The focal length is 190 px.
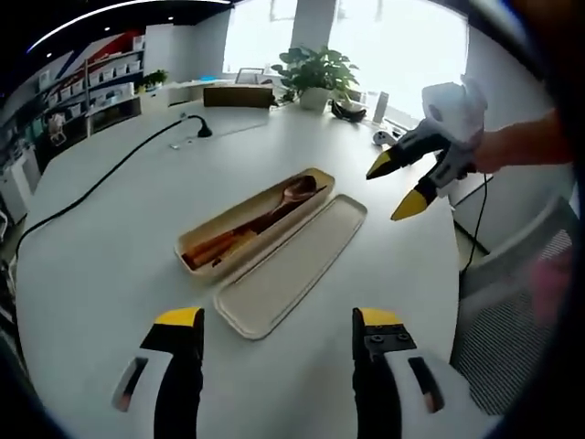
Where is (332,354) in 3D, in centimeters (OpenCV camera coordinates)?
(3.9, 11.1, 13.1)

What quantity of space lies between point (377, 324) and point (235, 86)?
2.878 ft

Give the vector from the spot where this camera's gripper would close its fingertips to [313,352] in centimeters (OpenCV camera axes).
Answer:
(2.5, 5.6, 0.6)

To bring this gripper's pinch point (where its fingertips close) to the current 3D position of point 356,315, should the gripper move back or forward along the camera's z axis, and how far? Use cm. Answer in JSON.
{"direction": "back", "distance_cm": 2.5}

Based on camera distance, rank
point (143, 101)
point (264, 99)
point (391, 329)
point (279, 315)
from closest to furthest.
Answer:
point (391, 329)
point (279, 315)
point (264, 99)
point (143, 101)

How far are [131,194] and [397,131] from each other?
127.8 cm

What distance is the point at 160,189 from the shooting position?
24.6 centimetres

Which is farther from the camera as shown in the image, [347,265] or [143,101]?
[143,101]

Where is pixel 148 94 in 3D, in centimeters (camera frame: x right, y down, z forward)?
(-178.8, -164.8, 162.3)

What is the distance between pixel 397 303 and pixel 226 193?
0.845ft

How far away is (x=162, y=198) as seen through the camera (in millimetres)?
234

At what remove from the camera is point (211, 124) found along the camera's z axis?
48.6 centimetres

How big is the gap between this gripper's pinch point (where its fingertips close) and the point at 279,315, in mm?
41

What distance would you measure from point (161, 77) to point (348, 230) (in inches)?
130.43

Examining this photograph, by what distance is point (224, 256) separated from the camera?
0.577 ft

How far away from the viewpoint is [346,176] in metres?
0.358

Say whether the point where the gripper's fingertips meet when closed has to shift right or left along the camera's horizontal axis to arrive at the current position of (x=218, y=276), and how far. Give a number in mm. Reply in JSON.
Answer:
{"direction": "left", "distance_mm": 59}

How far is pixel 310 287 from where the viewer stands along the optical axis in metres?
0.177

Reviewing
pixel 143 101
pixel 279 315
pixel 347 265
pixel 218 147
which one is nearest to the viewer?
pixel 279 315

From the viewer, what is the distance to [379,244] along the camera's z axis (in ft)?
0.767

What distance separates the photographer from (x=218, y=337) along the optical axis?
0.129 metres

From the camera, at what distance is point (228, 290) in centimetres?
16.2

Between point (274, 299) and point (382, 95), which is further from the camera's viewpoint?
point (382, 95)

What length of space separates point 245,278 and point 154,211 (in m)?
0.157

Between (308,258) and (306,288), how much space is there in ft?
0.120

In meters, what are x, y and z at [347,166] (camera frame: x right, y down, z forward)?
(0.133, -0.117, 0.390)
